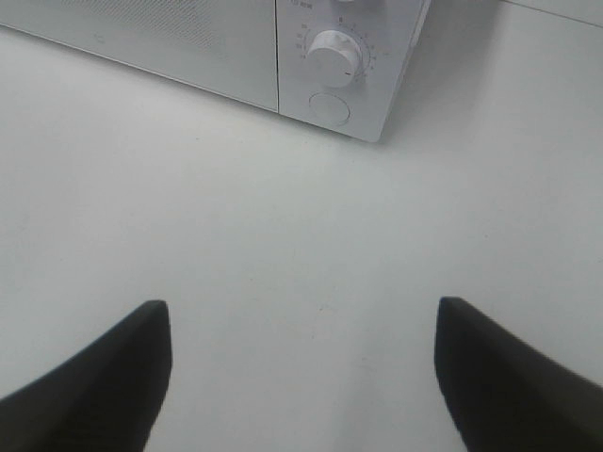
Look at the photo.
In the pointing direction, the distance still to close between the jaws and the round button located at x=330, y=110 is 0.290 m.
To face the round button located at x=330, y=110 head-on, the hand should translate 0.029 m right and 0.010 m up.
